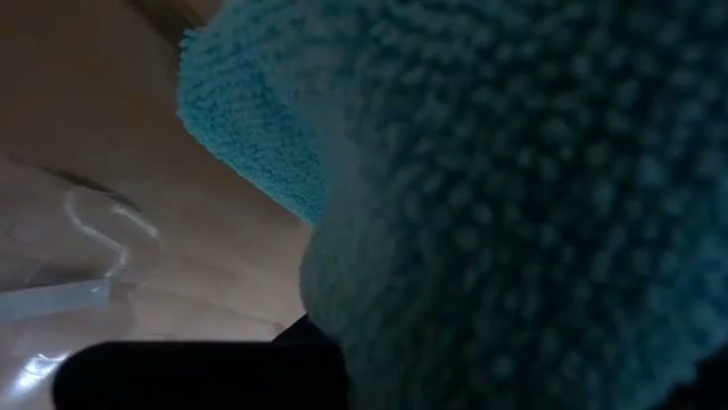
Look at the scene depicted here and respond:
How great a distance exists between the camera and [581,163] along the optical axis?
0.130ft

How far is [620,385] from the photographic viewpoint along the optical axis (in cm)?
3.6
